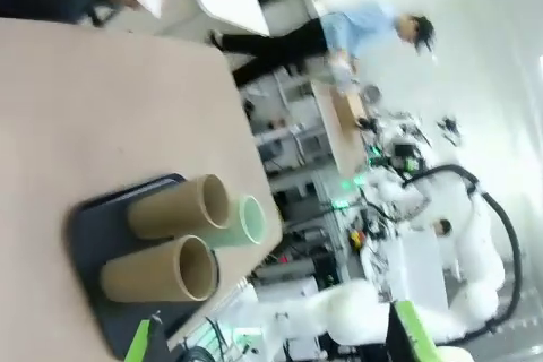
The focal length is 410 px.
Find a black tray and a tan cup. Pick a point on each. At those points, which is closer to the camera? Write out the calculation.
Black tray: pixel (98, 234), depth ≈ 59.8 cm
Tan cup: pixel (174, 270), depth ≈ 49.5 cm
Depths: 49.5 < 59.8
Closer to the camera: tan cup
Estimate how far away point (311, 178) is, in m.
2.662
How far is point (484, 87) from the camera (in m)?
4.112
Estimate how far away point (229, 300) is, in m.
1.140
